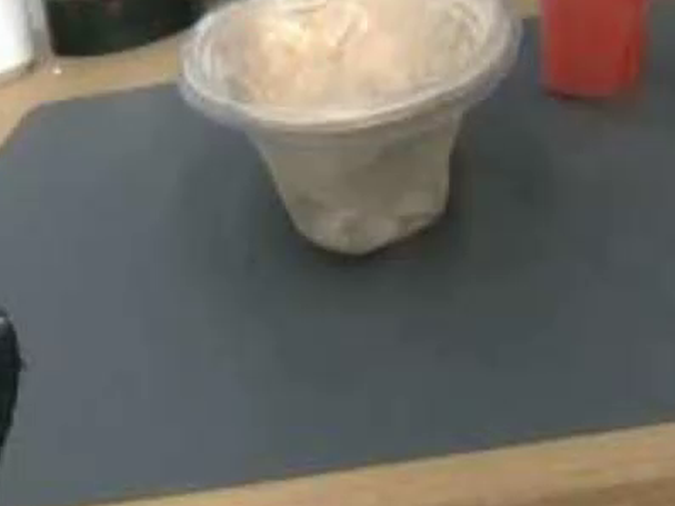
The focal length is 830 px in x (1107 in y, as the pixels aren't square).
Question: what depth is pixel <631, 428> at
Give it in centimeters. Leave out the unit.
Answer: 24.2

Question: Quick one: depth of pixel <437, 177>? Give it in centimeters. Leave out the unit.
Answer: 34.6

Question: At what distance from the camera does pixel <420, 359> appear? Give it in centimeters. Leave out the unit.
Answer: 28.6

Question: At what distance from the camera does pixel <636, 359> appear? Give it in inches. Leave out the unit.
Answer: 10.7

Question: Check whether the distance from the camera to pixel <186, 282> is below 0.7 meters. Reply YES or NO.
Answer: YES

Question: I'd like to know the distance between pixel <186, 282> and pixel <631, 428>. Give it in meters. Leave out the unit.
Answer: 0.188

